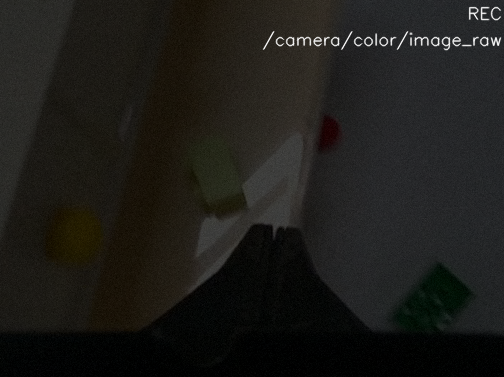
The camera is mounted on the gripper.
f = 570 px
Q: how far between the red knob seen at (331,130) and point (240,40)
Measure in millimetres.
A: Approx. 87 mm
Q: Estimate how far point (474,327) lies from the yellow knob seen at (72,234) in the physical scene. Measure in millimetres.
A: Approx. 283 mm
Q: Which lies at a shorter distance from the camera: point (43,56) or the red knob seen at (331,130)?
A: Point (43,56)
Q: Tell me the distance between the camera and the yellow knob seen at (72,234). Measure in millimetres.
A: Approx. 181 mm
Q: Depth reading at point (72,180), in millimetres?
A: Approx. 187 mm
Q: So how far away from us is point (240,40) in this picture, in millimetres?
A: Approx. 320 mm
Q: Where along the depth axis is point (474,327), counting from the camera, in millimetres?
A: Approx. 363 mm
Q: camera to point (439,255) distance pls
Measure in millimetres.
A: Approx. 373 mm
